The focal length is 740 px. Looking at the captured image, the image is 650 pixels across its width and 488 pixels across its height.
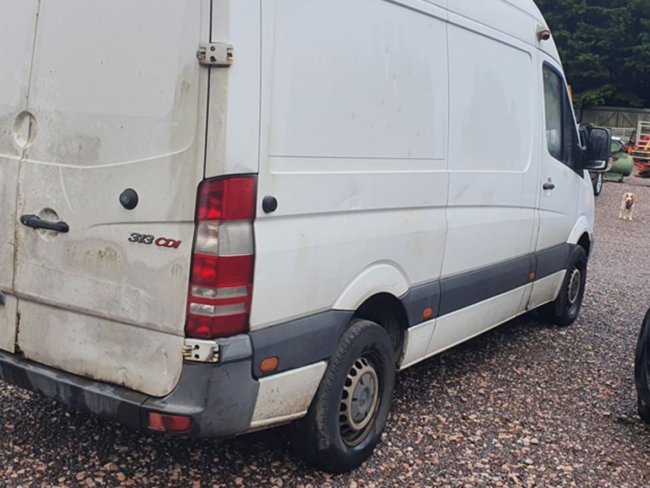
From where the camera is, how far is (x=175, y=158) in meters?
2.61

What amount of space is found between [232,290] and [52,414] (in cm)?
164

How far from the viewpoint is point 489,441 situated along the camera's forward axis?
3.92 m

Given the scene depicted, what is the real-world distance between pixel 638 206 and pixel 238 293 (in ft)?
49.7

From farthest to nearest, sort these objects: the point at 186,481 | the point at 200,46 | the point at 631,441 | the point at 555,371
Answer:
the point at 555,371 > the point at 631,441 > the point at 186,481 > the point at 200,46

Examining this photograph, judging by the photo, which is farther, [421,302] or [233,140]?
[421,302]

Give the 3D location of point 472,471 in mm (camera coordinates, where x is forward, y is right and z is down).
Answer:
(3582, 677, 1050)

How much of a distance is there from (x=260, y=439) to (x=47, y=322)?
4.09ft

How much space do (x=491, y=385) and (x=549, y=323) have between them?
1.73 meters

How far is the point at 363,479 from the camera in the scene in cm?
342

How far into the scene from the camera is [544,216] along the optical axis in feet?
17.4

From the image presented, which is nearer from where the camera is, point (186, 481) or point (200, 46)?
point (200, 46)

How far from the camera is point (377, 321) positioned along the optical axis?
12.0ft

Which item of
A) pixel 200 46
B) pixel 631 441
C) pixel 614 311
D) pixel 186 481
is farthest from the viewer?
pixel 614 311

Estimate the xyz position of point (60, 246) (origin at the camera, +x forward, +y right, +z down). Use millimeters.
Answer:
(2831, -1038, 11)

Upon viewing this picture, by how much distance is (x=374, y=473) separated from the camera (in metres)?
3.49

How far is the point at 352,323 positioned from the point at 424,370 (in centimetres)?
166

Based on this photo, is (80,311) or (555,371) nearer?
(80,311)

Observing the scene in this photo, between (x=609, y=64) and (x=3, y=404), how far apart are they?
3438 millimetres

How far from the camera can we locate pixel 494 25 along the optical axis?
4498 mm

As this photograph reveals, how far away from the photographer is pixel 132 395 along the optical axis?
9.05 feet

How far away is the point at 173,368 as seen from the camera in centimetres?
270

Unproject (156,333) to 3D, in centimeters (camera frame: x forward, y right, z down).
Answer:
(270, -62, 33)
